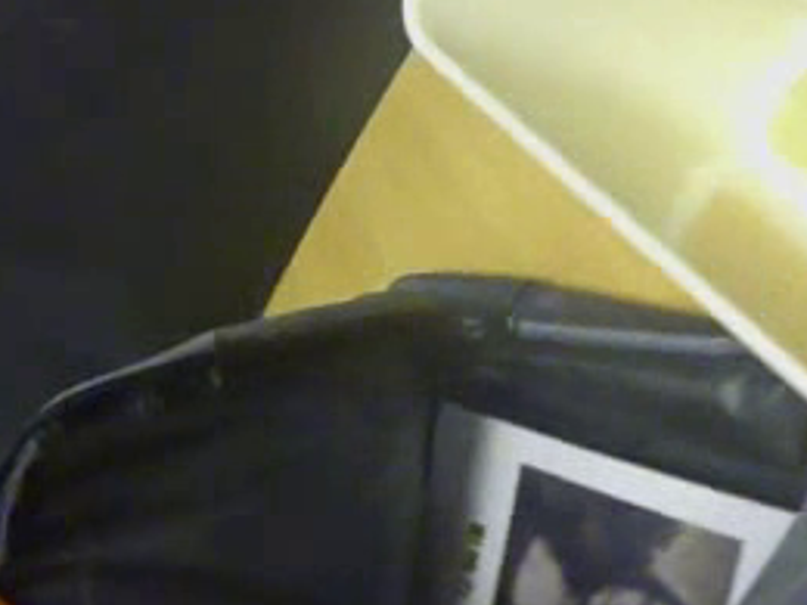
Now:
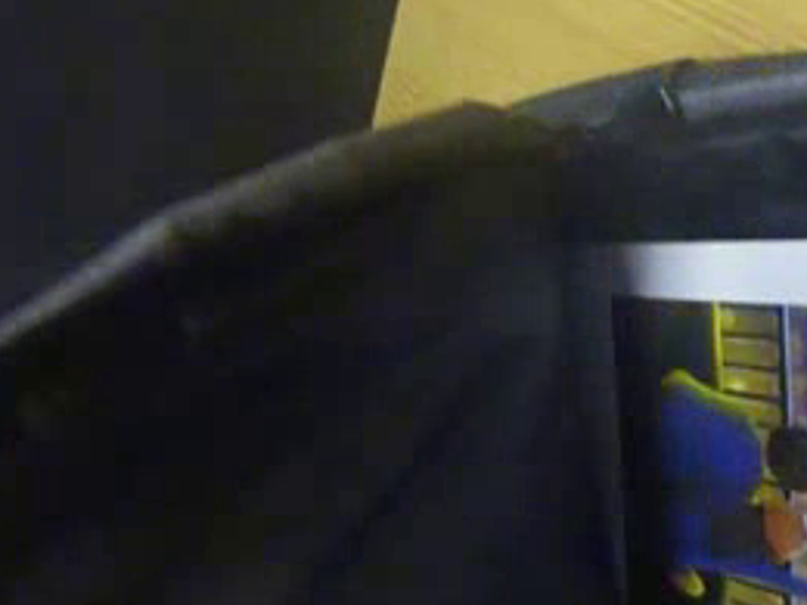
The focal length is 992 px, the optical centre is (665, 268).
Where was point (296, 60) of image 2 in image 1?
[274, 165]
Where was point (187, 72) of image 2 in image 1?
[190, 157]
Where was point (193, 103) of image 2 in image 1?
[187, 180]
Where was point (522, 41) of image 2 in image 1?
[445, 215]
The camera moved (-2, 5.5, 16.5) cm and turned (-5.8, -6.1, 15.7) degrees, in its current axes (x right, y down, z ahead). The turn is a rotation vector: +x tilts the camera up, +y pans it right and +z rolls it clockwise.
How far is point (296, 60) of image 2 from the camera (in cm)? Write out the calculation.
Same point in image 1: (274, 165)
Lens distortion: too large to triangulate
Estimated depth ≈ 55.0 cm
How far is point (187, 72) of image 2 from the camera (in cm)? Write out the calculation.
Same point in image 1: (190, 157)
Lens distortion: too large to triangulate
Estimated depth ≈ 50.0 cm
